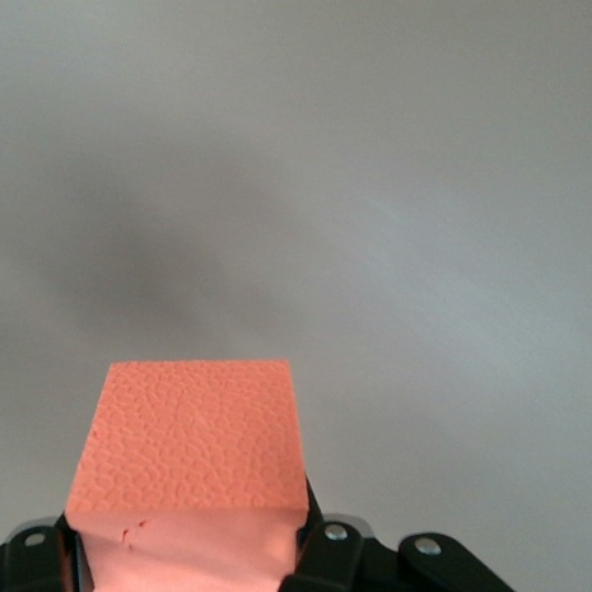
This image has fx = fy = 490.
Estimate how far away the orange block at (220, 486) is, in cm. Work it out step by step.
Actual size ≈ 5.8 cm
Endpoints: (73, 486), (304, 486)
Apparent size = 304 - 73 = 231 px
Distance = focal length * actual size / apparent size = 490 * 5.8 / 231 = 12.3 cm
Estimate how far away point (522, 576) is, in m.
0.353
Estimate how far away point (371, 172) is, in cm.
31.4
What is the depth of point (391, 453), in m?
0.348
